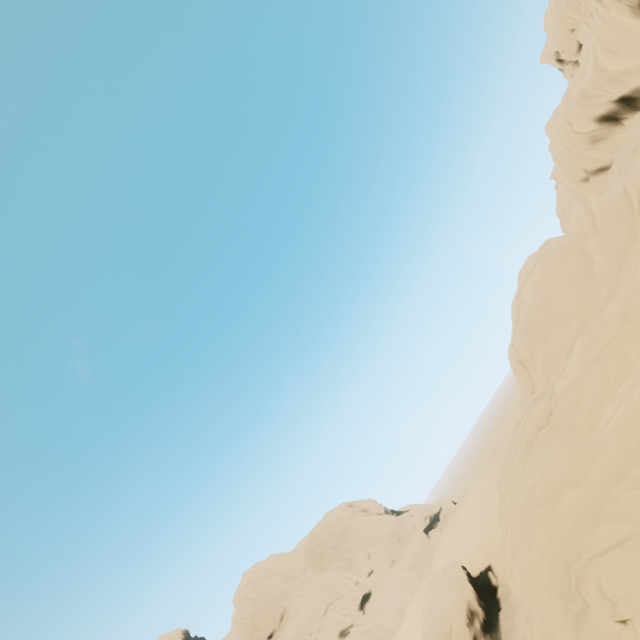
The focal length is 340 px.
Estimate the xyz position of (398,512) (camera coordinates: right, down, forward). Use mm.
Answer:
(16508, 39857, 70540)

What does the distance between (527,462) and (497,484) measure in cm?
297

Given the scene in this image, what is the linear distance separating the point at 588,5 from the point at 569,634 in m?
40.2

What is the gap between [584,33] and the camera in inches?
1044

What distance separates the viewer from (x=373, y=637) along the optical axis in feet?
157

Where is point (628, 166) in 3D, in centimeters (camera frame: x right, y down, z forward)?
(1874, -932, 1987)

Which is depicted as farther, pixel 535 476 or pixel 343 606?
pixel 343 606

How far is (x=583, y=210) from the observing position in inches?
625

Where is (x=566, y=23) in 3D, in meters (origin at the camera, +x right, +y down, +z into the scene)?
(22.80, -27.33, 30.11)

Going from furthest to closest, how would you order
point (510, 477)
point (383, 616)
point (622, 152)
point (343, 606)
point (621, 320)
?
point (343, 606) → point (383, 616) → point (622, 152) → point (510, 477) → point (621, 320)

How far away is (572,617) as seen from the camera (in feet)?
36.5

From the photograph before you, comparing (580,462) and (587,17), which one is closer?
(580,462)

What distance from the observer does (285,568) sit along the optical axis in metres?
66.4

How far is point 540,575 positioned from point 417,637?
4089 cm

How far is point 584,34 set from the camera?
87.2ft

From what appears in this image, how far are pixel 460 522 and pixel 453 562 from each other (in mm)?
14770

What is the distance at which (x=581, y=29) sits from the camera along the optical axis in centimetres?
2661

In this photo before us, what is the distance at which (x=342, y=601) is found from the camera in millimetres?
53639

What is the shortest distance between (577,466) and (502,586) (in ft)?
96.5

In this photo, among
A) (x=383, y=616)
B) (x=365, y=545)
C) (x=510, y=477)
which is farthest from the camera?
(x=365, y=545)

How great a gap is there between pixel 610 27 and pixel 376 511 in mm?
74611

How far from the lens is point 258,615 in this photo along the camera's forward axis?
61.4m

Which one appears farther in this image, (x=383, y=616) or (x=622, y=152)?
(x=383, y=616)
